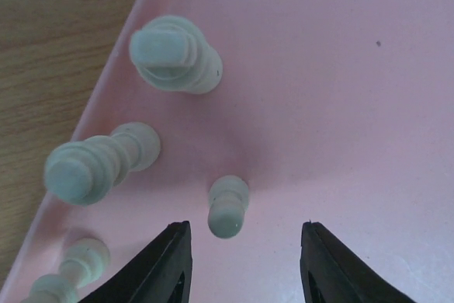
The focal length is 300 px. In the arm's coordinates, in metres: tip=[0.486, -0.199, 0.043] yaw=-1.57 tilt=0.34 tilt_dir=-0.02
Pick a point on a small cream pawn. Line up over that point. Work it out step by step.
Small cream pawn: at (87, 259)
Where the gripper would land: (247, 215)
Gap right in the picture ≈ -0.059 m
Gap up in the picture ≈ -0.013 m
Picture right, in the arm's axes = (cos(yaw), sin(yaw)) = (cos(-1.57), sin(-1.57)) = (0.001, -1.000)
Picture up, in the arm's axes = (-sin(yaw), cos(yaw)) = (1.000, 0.001)
Move = gap right × picture right + gap up × picture up = -0.059 × (0.001, -1.000) + (-0.013) × (1.000, 0.001) = (-0.013, 0.059) m
Goal = tip + move = (0.486, -0.199) + (-0.013, 0.059) = (0.473, -0.140) m
Distance to move = √((-0.013)² + 0.059²) = 0.060 m
Lined up to begin with (within 0.02 m)? 0.060 ≥ 0.02, so no
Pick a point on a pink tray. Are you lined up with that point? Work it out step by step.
Pink tray: at (351, 109)
Where the gripper would land: (247, 215)
Gap right in the picture ≈ 0.038 m
Gap up in the picture ≈ 0.041 m
Picture right, in the arm's axes = (cos(yaw), sin(yaw)) = (cos(-1.57), sin(-1.57)) = (0.001, -1.000)
Picture up, in the arm's axes = (-sin(yaw), cos(yaw)) = (1.000, 0.001)
Move = gap right × picture right + gap up × picture up = 0.038 × (0.001, -1.000) + 0.041 × (1.000, 0.001) = (0.041, -0.038) m
Goal = tip + move = (0.486, -0.199) + (0.041, -0.038) = (0.527, -0.237) m
Distance to move = √(0.041² + (-0.038)²) = 0.056 m
Lined up (within 0.02 m)? 0.056 ≥ 0.02, so no
